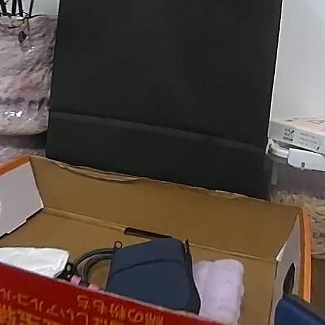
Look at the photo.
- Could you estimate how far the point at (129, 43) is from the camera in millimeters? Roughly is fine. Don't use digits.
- Four hundred eighty millimetres
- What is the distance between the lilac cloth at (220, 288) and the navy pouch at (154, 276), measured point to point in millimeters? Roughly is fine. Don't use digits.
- Fifty-three millimetres
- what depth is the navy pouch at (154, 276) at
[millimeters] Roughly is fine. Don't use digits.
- Three hundred twenty-seven millimetres
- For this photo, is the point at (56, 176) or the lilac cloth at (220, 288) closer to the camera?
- The lilac cloth at (220, 288)
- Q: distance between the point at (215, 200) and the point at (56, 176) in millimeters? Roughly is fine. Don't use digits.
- One hundred ninety-one millimetres
